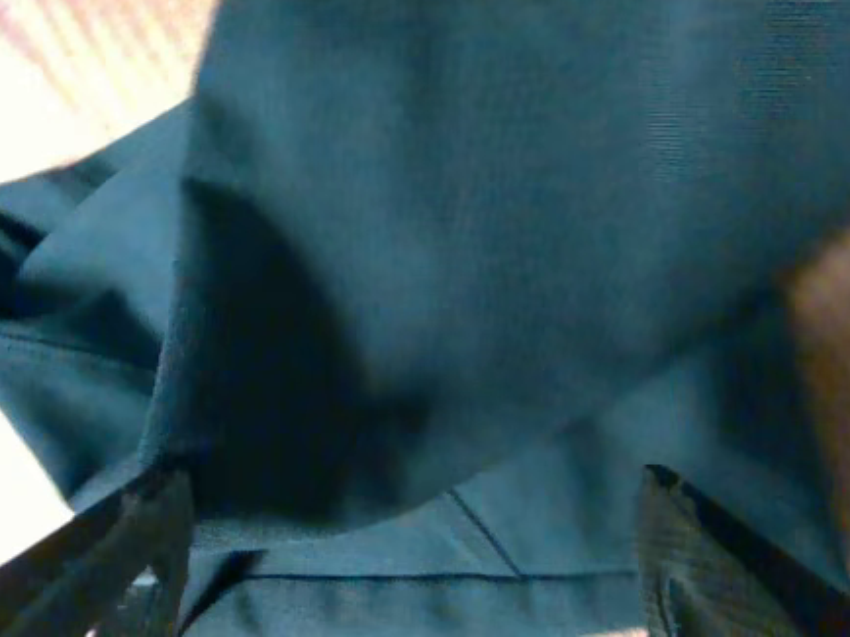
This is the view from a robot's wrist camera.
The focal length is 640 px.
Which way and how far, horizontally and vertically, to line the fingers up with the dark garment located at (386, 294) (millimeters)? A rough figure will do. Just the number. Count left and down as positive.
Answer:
(+5, -17)
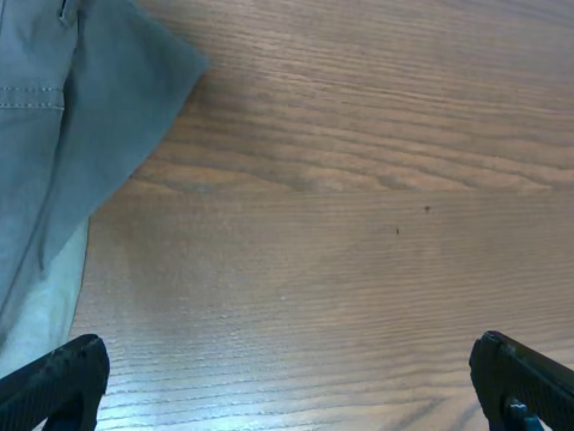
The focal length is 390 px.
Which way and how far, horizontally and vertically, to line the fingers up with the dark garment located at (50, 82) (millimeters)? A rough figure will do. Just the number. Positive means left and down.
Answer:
(+121, -47)
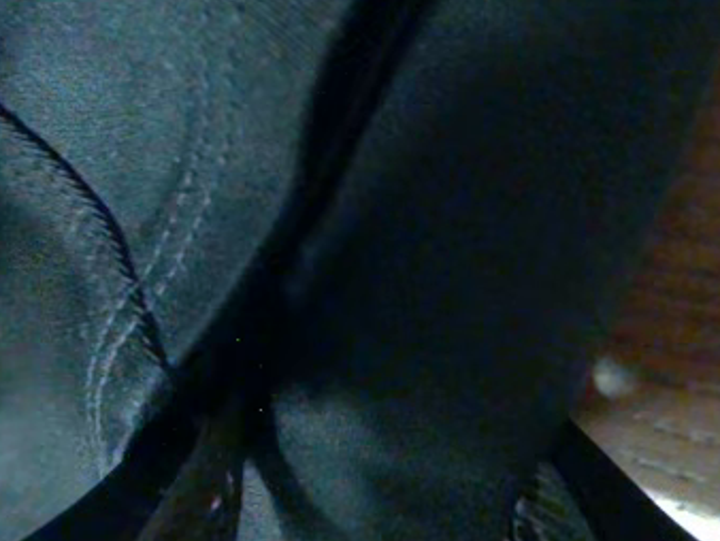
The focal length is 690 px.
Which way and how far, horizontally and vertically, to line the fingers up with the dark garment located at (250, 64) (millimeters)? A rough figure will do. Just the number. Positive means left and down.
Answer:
(+16, -48)
